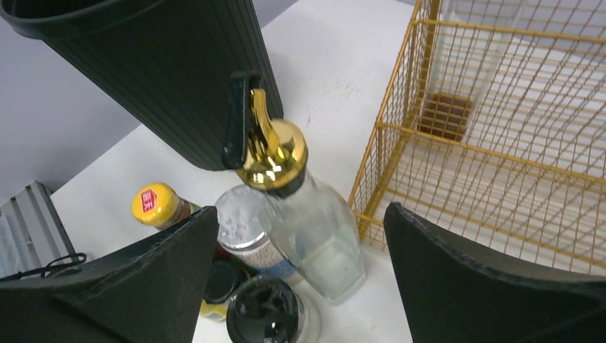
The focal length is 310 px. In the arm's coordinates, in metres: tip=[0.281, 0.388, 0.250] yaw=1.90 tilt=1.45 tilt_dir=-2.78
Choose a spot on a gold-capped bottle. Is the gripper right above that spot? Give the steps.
Gold-capped bottle: pixel (308, 219)
Going straight down, the gripper lands at: (320, 244)
Error right in the picture: about -0.002 m
Error up in the picture: about 0.008 m
Picture right, in the arm's axes = (cos(yaw), sin(yaw)) = (cos(1.90), sin(1.90)) = (-0.323, 0.946)
Picture up, in the arm's axes = (-sin(yaw), cos(yaw)) = (-0.946, -0.323)
Move = error right * picture right + error up * picture up = -0.002 * (-0.323, 0.946) + 0.008 * (-0.946, -0.323) = (-0.007, -0.004) m
New position = tip + move = (0.281, 0.388) + (-0.007, -0.004) = (0.274, 0.384) m
Distance to move = sqrt((-0.007)^2 + (-0.004)^2) = 0.008 m
Lined up (within 0.02 m)? 0.008 < 0.02, so yes
